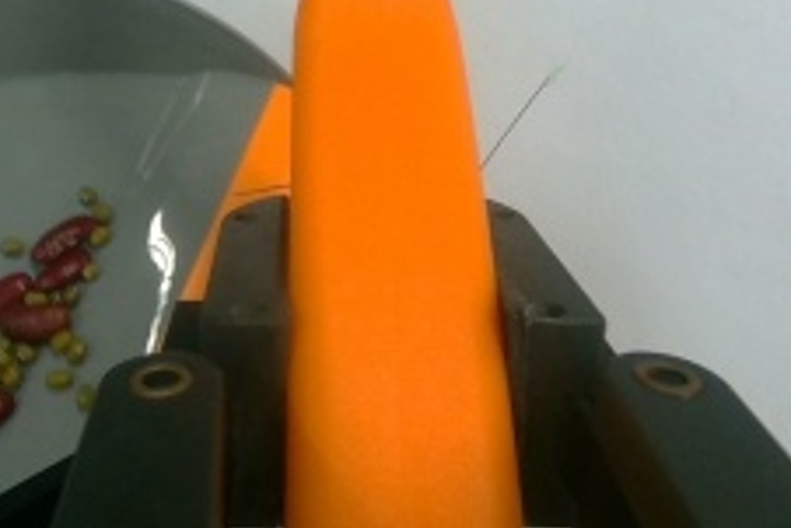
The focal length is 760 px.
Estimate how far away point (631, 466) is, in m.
0.063
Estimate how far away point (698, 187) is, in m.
0.206
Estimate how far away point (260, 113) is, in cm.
21.6
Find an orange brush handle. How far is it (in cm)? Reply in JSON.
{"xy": [400, 463], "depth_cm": 7.3}
